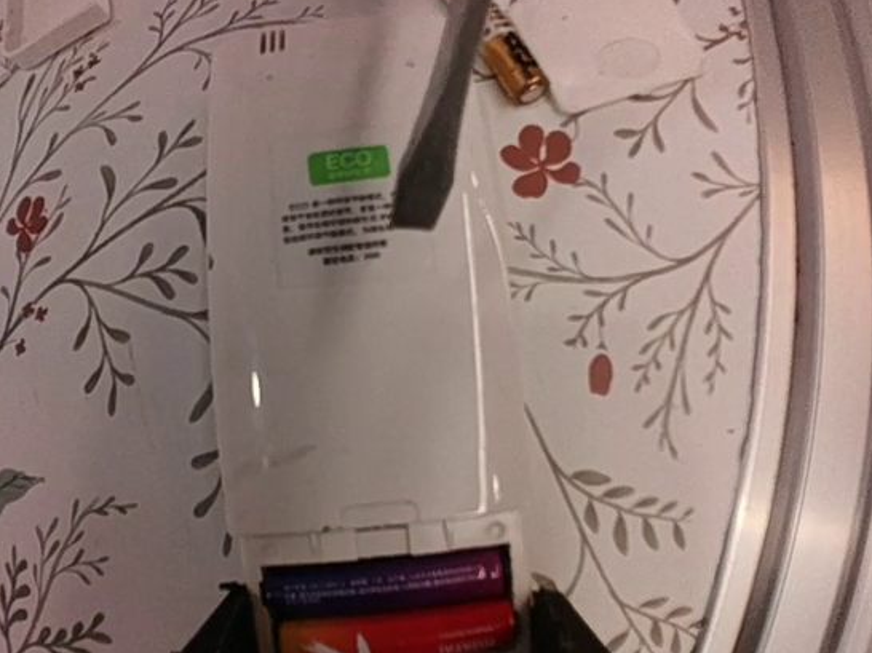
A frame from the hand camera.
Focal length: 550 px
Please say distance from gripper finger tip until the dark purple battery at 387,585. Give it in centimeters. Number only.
1.0
